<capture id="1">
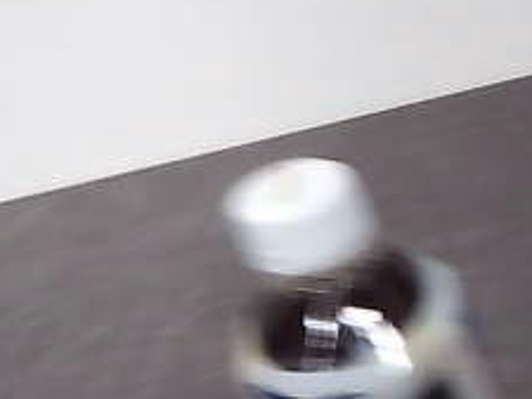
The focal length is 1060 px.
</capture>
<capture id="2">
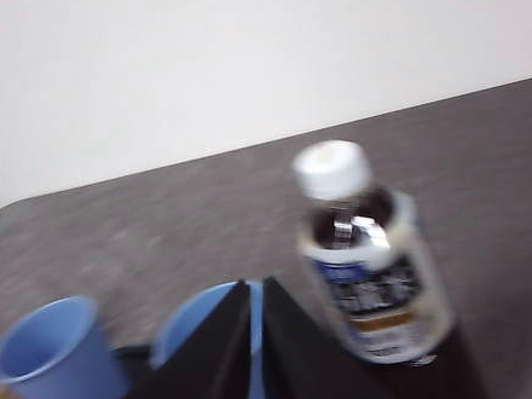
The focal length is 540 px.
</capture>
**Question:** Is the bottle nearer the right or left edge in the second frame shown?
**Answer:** Right

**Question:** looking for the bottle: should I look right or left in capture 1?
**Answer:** Right

